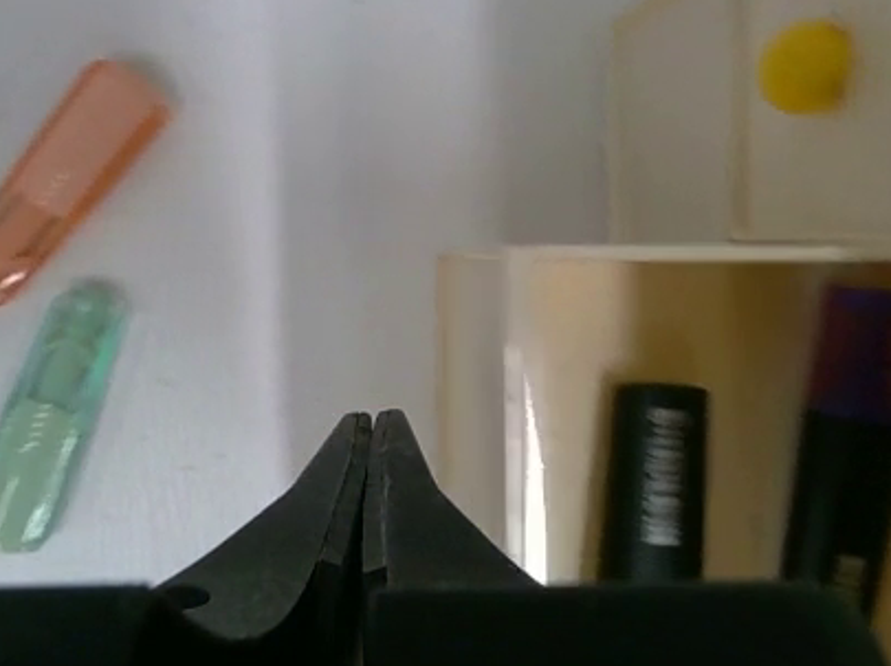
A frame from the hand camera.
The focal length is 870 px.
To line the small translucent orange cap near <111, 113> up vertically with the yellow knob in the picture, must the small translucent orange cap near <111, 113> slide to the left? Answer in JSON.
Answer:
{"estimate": "no"}
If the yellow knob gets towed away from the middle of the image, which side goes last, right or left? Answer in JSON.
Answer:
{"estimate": "left"}
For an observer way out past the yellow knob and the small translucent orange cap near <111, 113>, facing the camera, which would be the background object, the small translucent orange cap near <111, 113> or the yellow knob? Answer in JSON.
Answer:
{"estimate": "the yellow knob"}
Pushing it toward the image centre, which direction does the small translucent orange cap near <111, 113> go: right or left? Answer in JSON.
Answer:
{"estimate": "right"}
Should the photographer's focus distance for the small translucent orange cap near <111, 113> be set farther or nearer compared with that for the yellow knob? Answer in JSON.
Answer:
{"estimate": "farther"}
